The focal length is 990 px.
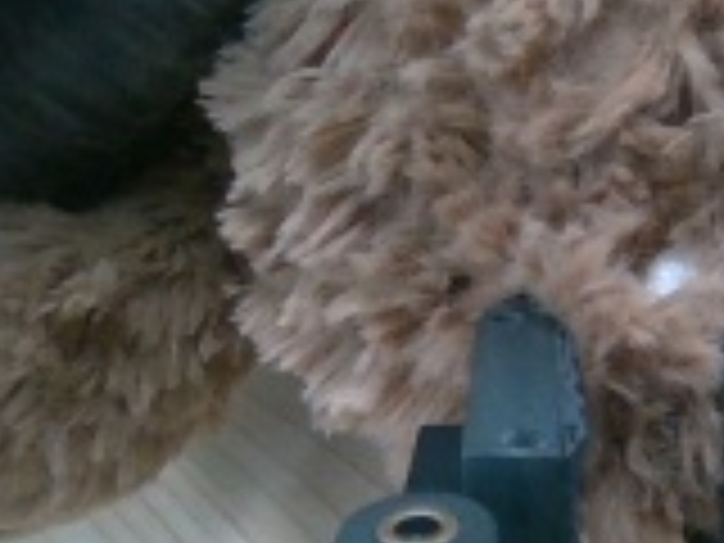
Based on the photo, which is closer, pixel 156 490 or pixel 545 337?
pixel 545 337

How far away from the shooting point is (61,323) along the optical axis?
0.547 feet

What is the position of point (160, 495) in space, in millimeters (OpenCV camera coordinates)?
(-44, 50, 231)

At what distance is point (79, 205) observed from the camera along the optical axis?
6.86 inches

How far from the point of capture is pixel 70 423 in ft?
0.559

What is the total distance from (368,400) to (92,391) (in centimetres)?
7.9

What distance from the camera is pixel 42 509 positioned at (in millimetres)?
173

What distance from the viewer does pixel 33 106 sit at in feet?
0.515

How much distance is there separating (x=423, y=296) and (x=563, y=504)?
33 mm

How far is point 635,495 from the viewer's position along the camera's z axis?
91 millimetres

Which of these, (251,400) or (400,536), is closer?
(400,536)

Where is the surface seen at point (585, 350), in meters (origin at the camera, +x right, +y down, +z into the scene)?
(0.021, 0.007, 0.090)

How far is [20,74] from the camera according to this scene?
0.506ft

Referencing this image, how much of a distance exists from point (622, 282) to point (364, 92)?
0.033 meters

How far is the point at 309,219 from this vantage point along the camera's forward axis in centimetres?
10.5

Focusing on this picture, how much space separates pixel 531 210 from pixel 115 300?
93 millimetres

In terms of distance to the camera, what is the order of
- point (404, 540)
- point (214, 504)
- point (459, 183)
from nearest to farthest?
1. point (404, 540)
2. point (459, 183)
3. point (214, 504)

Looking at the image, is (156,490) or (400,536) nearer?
(400,536)

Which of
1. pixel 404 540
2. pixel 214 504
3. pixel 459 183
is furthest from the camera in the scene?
pixel 214 504

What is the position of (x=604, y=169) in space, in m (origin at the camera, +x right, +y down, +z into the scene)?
(0.024, -0.010, 0.094)

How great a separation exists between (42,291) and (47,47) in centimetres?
3.8

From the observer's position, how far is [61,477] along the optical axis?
6.74 inches
